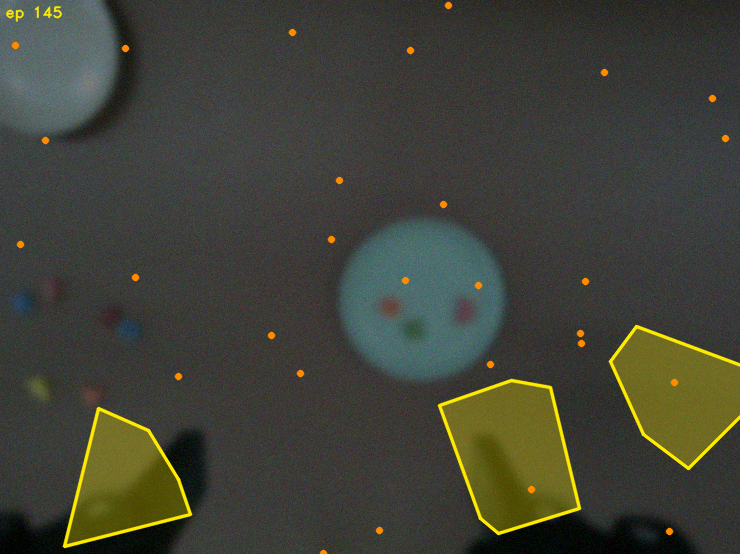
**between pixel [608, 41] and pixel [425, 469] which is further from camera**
Pixel [425, 469].

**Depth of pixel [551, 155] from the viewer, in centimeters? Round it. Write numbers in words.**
Fifty-four centimetres.

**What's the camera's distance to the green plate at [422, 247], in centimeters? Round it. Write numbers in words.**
Fifty-six centimetres.

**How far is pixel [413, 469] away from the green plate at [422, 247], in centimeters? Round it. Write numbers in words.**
Thirty centimetres.

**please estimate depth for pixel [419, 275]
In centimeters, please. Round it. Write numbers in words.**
Fifty-seven centimetres.

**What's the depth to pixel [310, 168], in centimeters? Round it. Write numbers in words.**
Fifty-six centimetres.

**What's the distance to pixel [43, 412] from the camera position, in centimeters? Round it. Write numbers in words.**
Sixty-four centimetres.

